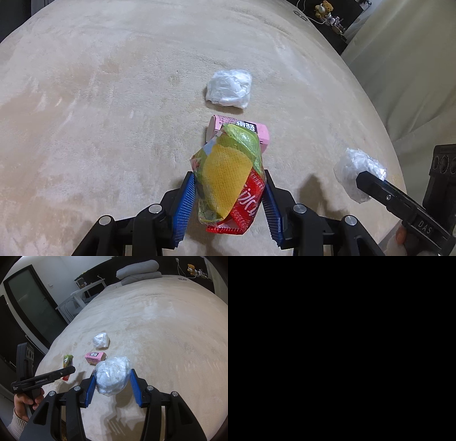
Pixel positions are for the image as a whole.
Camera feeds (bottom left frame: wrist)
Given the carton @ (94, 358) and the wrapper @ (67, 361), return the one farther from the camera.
The carton.
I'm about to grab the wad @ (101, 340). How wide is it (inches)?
Approximately 2.2 in.
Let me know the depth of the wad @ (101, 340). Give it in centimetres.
Approximately 27.4 cm.
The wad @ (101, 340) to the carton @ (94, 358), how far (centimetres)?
Approximately 6.6 cm.
